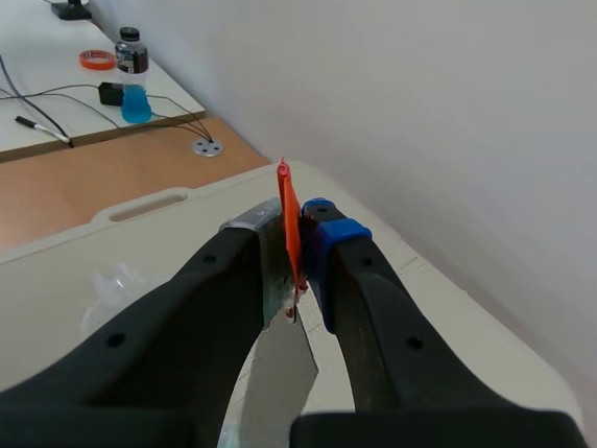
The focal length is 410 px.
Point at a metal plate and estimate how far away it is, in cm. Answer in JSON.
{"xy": [205, 148], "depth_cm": 101.9}
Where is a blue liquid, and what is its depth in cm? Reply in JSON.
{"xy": [136, 110], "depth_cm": 100.7}
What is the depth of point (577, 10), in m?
0.49
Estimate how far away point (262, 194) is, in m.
0.61
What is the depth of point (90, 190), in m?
0.82
